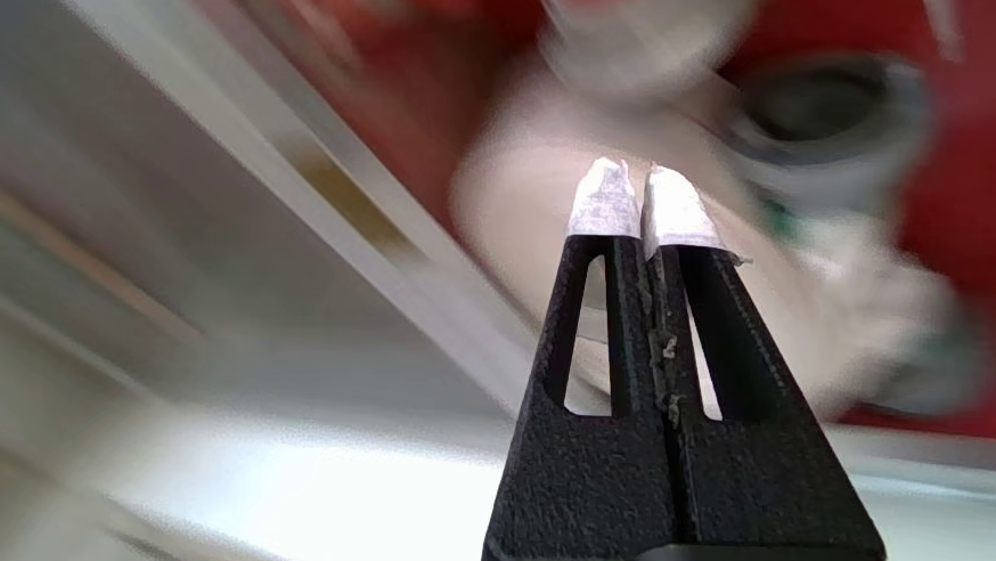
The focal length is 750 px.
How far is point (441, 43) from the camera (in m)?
0.479
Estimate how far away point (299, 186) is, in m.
0.411
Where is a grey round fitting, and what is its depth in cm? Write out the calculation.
Position in the image: (826, 139)
Endpoints: (725, 138), (934, 127)
Span in the image = √((934 - 725)² + (138 - 127)²) = 209 px
Real span ≈ 10.3 cm
Distance = focal length · real span / span in the image = 750 · 10.3 / 209 = 37.0 cm
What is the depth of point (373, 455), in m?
0.786
